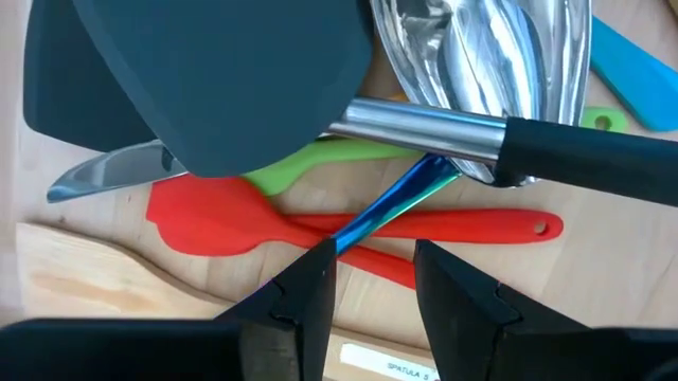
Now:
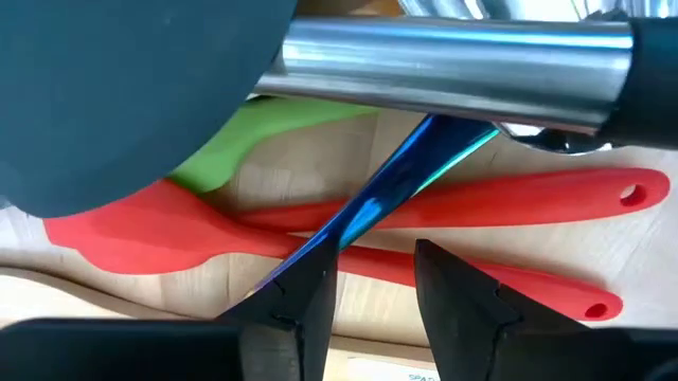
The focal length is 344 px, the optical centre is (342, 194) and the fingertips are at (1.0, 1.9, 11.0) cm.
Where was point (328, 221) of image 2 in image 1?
[344, 226]
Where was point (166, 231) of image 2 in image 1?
[233, 219]
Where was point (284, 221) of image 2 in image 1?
[315, 224]
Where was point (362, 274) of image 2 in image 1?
[365, 270]
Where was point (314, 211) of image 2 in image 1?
[336, 219]
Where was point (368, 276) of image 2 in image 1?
[369, 272]
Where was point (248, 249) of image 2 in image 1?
[286, 240]
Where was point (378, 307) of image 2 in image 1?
[372, 302]
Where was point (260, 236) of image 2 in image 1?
[296, 230]
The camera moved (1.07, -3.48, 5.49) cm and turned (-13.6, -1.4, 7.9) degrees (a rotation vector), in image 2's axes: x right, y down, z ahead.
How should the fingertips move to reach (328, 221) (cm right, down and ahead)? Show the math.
Same point in image 1: (344, 226)
Lens distortion: small
Without the rotation = (344, 226) rotated by (13.6, 1.4, -7.9) degrees = (351, 143)
Disparity in y = 143 − 221 = -78 px
Pixels from centre = 143 − 194 = -51 px
Depth = (focal length × move down − pixels from centre × move ahead) / disparity = (344 × (-3.48) − (-51) × 5.49) / (-78) = (-1197.12 − (-279.99)) / (-78) = -917.13 / (-78) = 11.8 cm
Right of the camera = (x − centre x) × depth / focal length = (328 − 342) × 11.8 / 344 = -0.5 cm
Down from the camera = (y − centre y) × depth / focal length = (221 − 194) × 11.8 / 344 = 0.9 cm
From the fingertips = (right, down, depth) − fingertips = (-0.5, 0.9, 11.8) − (1.0, 1.9, 11.0) = (-1.5, -1.0, 0.8) cm
Between the fingers? maybe
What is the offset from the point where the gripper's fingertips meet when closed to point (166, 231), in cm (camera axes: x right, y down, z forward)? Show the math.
Same point in image 1: (233, 219)
Lens distortion: small
Without the rotation = (233, 219) rotated by (13.6, 1.4, -7.9) degrees = (240, 151)
Disparity in y = 151 − 231 = -80 px
Pixels from centre = 151 − 194 = -43 px
Depth = (focal length × move down − pixels from centre × move ahead) / disparity = (344 × (-3.48) − (-43) × 5.49) / (-80) = (-1197.12 − (-236.07)) / (-80) = -961.05 / (-80) = 12.0 cm
Right of the camera = (x − centre x) × depth / focal length = (166 − 342) × 12.0 / 344 = -6.1 cm
Down from the camera = (y − centre y) × depth / focal length = (231 − 194) × 12.0 / 344 = 1.3 cm
From the fingertips = (right, down, depth) − fingertips = (-6.1, 1.3, 12.0) − (1.0, 1.9, 11.0) = (-7.1, -0.6, 1.0) cm
Between the fingers? no
